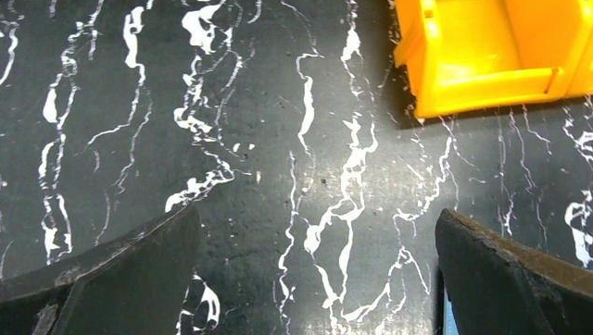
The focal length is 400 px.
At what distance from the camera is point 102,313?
88 millimetres

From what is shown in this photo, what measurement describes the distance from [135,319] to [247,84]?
0.246m

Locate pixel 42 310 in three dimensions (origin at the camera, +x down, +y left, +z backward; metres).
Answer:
(0.024, 0.043, -0.069)

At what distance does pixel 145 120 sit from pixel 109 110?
1.12 inches

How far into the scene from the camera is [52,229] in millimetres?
305

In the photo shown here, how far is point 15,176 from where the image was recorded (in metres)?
0.311

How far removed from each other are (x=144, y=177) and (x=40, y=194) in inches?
3.01

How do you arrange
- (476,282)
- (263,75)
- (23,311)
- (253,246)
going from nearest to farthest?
1. (23,311)
2. (476,282)
3. (253,246)
4. (263,75)

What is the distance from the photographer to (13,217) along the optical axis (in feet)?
1.003

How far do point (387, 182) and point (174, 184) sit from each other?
0.542 ft

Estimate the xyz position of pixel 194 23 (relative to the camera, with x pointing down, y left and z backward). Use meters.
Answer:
(-0.118, 0.083, -0.333)

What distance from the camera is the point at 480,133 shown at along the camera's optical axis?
0.323 m

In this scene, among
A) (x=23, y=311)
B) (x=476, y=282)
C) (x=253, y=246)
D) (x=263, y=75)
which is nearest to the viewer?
(x=23, y=311)

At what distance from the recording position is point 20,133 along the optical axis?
316 millimetres

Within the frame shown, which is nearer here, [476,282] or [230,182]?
[476,282]

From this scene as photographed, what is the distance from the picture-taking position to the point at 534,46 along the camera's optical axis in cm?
30.9

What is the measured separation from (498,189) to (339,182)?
0.430ft

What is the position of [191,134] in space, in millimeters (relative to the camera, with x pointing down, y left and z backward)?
(-26, 81, -318)

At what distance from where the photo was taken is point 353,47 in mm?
333

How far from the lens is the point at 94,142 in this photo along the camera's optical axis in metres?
0.316

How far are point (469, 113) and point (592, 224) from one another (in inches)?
5.38

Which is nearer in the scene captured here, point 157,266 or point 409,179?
point 157,266

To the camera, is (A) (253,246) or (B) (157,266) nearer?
(B) (157,266)
